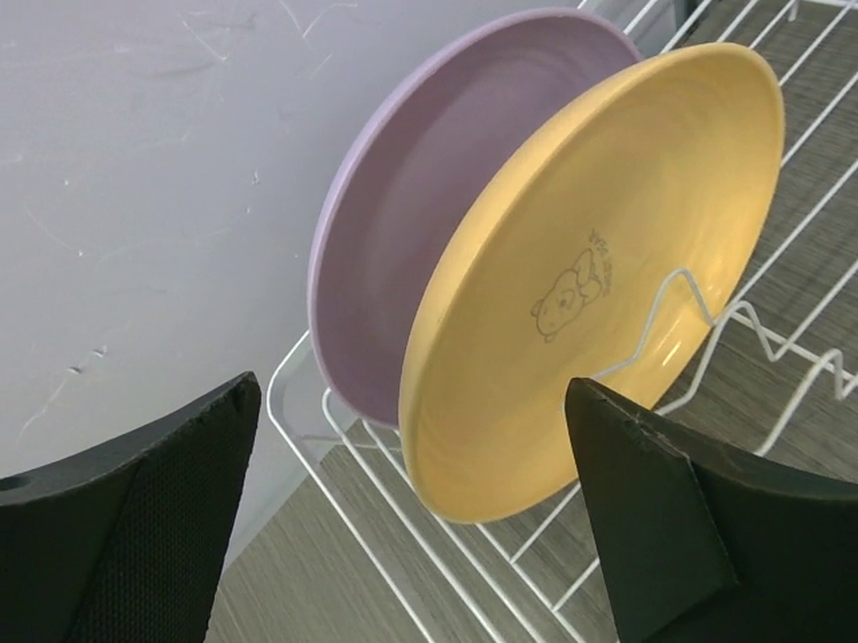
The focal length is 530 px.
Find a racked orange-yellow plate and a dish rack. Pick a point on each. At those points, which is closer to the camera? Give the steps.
Racked orange-yellow plate: at (648, 180), depth ~ 20.1 cm
Dish rack: at (782, 322), depth ~ 26.8 cm
Comparison: 20.1 < 26.8
Closer to the camera: racked orange-yellow plate
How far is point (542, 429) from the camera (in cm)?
24.3
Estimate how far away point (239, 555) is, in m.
0.386
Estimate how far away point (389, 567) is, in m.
0.327
